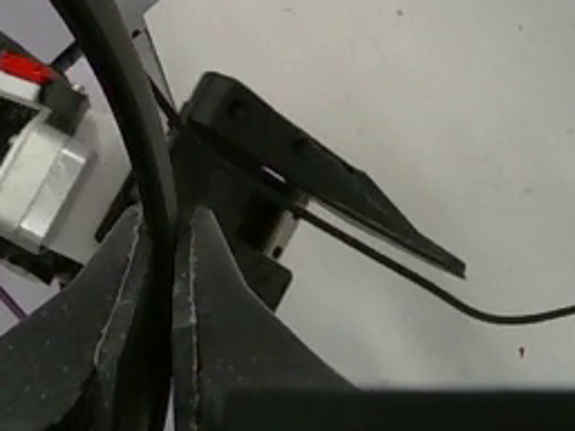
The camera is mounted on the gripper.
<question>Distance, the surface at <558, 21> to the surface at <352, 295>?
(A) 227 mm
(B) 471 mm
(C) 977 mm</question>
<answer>(A) 227 mm</answer>
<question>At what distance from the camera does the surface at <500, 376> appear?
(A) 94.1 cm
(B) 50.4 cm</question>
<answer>(B) 50.4 cm</answer>
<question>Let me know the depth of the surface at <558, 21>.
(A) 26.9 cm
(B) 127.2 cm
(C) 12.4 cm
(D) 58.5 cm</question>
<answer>(D) 58.5 cm</answer>
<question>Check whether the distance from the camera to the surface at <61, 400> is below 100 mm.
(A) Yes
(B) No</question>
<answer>(A) Yes</answer>
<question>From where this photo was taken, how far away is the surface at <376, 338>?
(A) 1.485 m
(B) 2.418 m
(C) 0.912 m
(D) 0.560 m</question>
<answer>(D) 0.560 m</answer>
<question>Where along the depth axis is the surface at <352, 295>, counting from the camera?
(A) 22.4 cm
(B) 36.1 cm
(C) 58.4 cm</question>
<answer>(C) 58.4 cm</answer>
